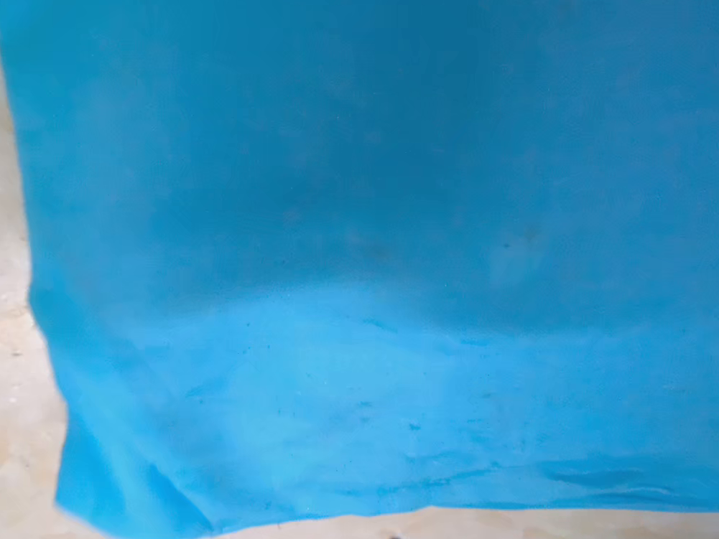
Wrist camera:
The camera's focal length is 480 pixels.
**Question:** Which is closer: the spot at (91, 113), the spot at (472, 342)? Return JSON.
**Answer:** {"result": "spot at (91, 113)"}

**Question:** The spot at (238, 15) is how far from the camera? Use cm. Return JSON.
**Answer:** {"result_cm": 11.9}

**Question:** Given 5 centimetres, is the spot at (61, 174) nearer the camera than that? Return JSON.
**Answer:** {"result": false}

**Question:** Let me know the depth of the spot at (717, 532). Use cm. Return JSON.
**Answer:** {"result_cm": 22.8}

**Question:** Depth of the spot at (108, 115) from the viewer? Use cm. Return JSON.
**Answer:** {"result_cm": 12.1}

